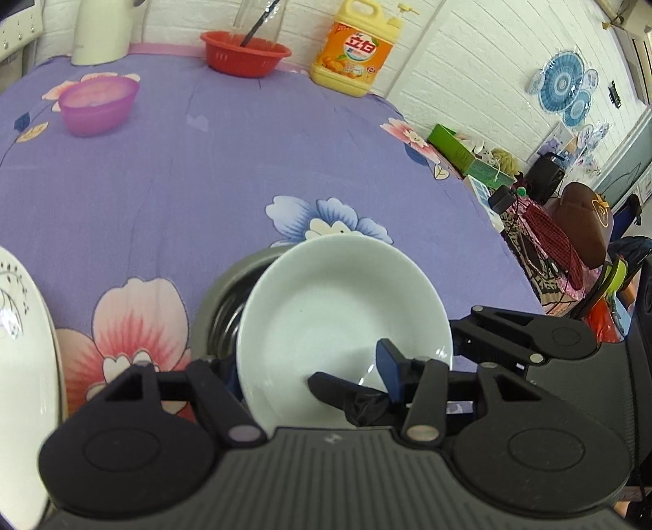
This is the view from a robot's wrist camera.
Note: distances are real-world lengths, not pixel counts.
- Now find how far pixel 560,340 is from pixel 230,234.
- About 23.8 cm
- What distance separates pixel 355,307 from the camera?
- About 16.9 cm
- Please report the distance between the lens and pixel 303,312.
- About 15.5 cm
